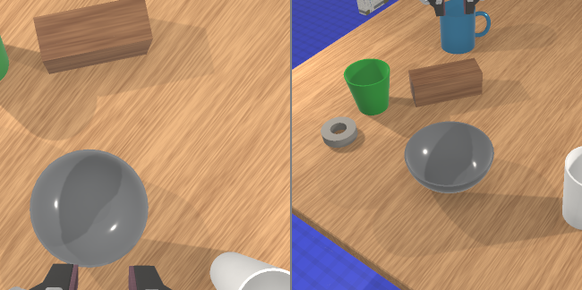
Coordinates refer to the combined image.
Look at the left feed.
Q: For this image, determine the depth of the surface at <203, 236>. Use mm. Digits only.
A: 469
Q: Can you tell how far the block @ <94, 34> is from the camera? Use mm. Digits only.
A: 408
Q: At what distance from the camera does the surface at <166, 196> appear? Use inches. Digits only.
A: 18.3
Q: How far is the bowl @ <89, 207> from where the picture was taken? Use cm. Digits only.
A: 44.3
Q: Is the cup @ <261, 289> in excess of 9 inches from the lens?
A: Yes
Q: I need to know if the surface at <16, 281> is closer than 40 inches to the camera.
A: Yes
